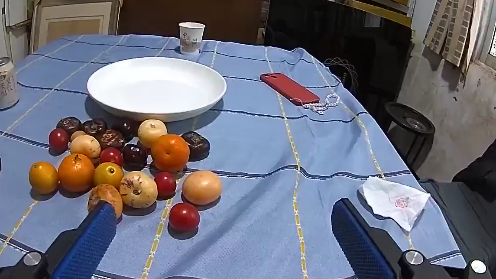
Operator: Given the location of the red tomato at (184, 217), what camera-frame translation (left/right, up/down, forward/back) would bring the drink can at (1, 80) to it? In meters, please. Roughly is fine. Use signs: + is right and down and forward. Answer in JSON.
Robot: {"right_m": 0.37, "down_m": 0.17, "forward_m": -0.11}
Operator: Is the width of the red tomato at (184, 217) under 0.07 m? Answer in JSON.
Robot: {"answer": true}
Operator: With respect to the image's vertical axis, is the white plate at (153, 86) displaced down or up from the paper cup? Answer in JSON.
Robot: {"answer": "down"}
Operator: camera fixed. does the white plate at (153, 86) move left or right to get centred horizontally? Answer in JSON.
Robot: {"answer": "right"}
